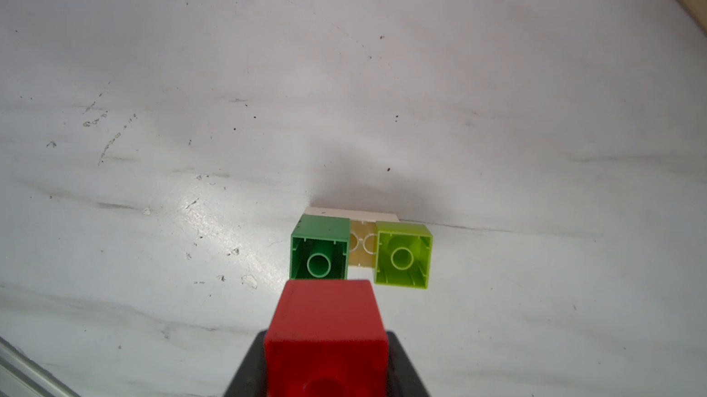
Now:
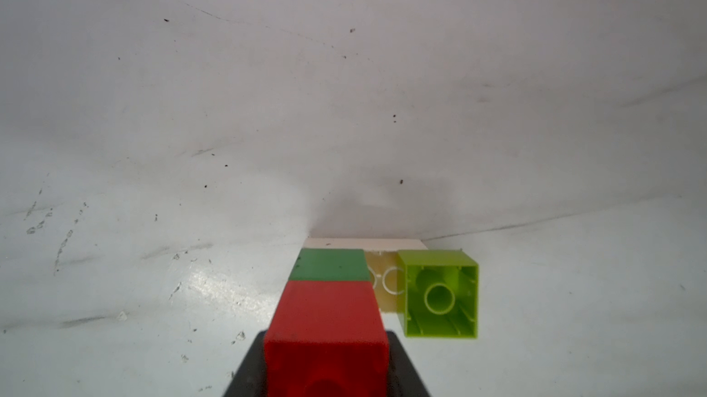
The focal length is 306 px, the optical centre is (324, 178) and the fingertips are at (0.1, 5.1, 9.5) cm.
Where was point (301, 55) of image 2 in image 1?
[336, 45]
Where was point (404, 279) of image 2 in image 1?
[377, 242]
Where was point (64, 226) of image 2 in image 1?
[114, 127]
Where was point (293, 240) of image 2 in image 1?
[294, 191]
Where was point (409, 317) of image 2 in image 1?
[378, 270]
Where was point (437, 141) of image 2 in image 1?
[425, 146]
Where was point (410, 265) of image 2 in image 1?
[382, 232]
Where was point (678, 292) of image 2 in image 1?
[570, 309]
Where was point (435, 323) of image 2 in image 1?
[397, 276]
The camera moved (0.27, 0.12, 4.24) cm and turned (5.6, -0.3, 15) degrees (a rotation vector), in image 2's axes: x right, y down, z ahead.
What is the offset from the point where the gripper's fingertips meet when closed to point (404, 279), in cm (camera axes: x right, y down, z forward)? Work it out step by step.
Match in image 1: (377, 242)
Lens distortion: small
Corrected for the turn = (377, 242) rotated by (-5.6, 0.3, -15) degrees = (399, 257)
Parallax in y = 257 - 279 = -22 px
Pixels from centre = 257 - 178 = 79 px
Depth = (focal length · move down - pixels from centre · move ahead) / parallax = (306 · 0.12 - 79 · 4.24) / (-22) = (36.72 - 334.96) / (-22) = -298.24 / (-22) = 13.6 cm
Right of the camera ≈ 3.5 cm
Down from the camera ≈ 4.2 cm
From the fingertips = (right, down, depth) - fingertips = (3.5, 4.2, 13.6) - (0.1, 5.1, 9.5) = (3.4, -0.9, 4.1) cm
Is that point where the fingertips would close? no
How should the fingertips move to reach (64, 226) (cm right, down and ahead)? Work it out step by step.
Match in image 1: (114, 127)
Lens distortion: small
Corrected for the turn = (114, 127) rotated by (-5.6, 0.3, -15) degrees = (115, 212)
Parallax in x = 115 - 64 = 51 px
Pixels from centre = 115 - 324 = -209 px
Depth = (focal length · move right - pixels from centre · move ahead) / parallax = (306 · 0.27 - (-209) · 4.24) / 51 = (82.62 - (-886.16)) / 51 = 968.78 / 51 = 19.0 cm
Right of the camera ≈ -16.2 cm
Down from the camera ≈ 2.8 cm
From the fingertips = (right, down, depth) - fingertips = (-16.2, 2.8, 19.0) - (0.1, 5.1, 9.5) = (-16.3, -2.3, 9.5) cm
Is that point where the fingertips would close? no
